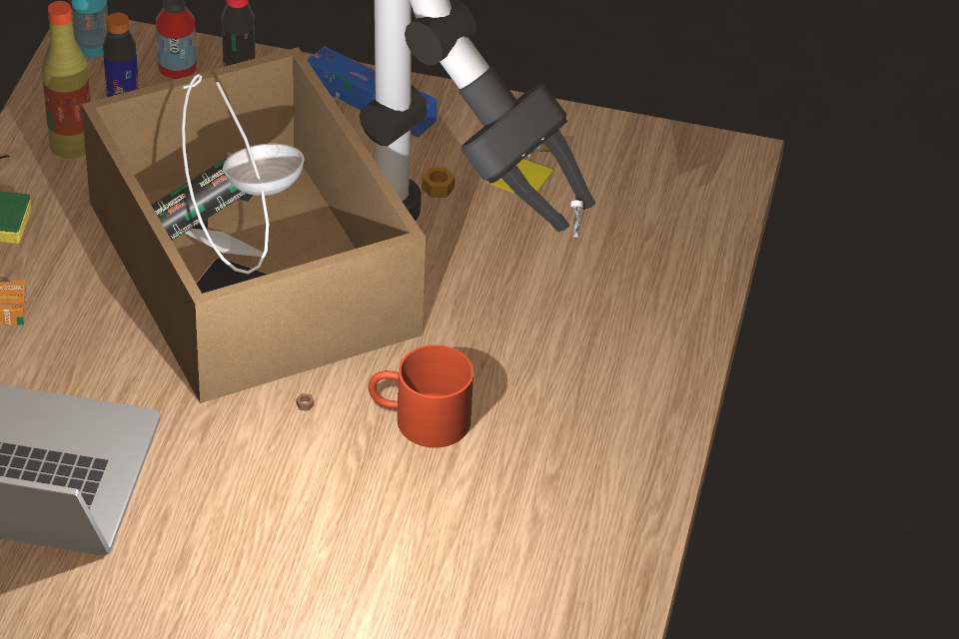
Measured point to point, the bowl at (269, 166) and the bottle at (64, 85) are 31 cm apart.
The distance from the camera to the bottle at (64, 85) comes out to 347 cm.
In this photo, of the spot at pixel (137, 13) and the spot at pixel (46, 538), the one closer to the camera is the spot at pixel (46, 538).
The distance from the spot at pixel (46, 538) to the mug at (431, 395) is 52 cm.
